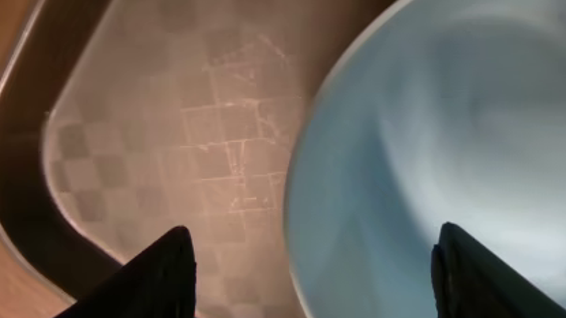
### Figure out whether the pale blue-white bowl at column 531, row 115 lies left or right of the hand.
right

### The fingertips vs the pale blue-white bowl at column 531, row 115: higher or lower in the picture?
lower

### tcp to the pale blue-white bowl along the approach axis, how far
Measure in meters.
approximately 0.045 m

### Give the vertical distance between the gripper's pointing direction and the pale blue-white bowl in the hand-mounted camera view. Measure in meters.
up 0.014 m

